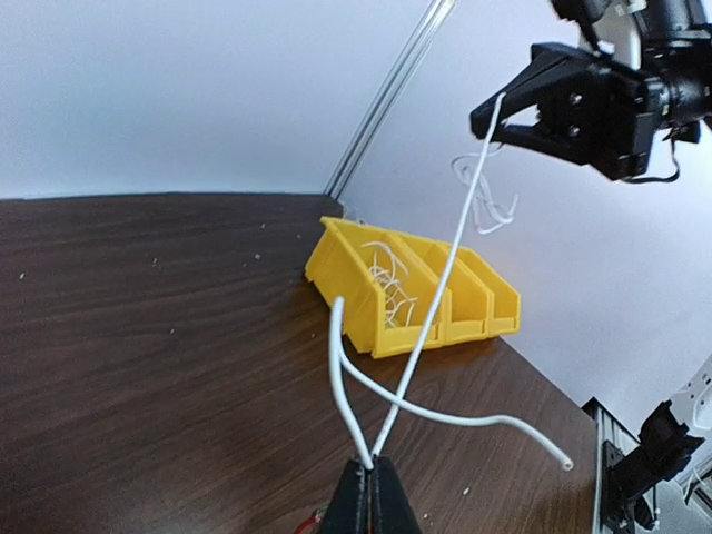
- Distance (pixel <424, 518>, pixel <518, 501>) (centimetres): 13.1
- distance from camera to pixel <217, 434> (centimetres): 24.1
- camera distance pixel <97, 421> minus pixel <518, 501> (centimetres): -12.7
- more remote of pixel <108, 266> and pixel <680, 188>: pixel <680, 188>
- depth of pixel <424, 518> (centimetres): 26.2
